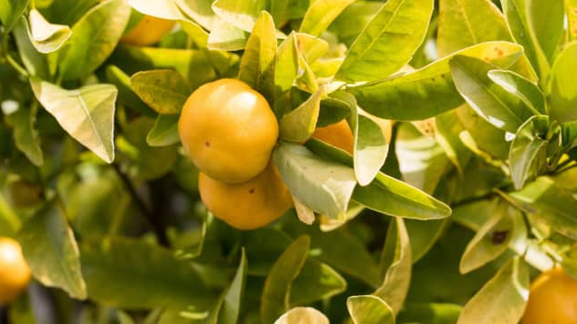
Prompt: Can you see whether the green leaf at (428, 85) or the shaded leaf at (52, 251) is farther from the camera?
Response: the shaded leaf

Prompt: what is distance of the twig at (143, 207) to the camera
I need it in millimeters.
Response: about 646mm

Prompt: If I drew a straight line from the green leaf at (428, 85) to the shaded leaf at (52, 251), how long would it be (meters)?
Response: about 0.208m

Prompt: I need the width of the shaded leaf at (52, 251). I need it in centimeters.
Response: about 2.6cm

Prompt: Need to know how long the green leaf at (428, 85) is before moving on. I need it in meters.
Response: about 0.070m

